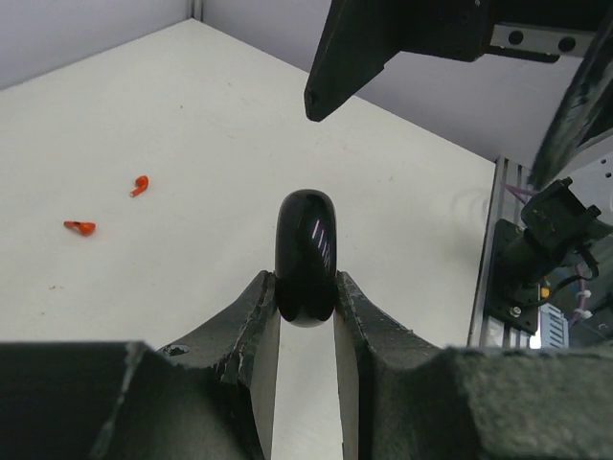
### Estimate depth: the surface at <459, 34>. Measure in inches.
6.6 inches.

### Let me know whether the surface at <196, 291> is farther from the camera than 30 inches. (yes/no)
No.

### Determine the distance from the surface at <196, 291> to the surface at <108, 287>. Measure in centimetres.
8.6 centimetres.

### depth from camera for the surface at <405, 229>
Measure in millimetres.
541 millimetres.

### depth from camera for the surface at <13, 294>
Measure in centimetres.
34.9 centimetres.

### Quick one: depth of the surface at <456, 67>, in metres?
0.690 metres.

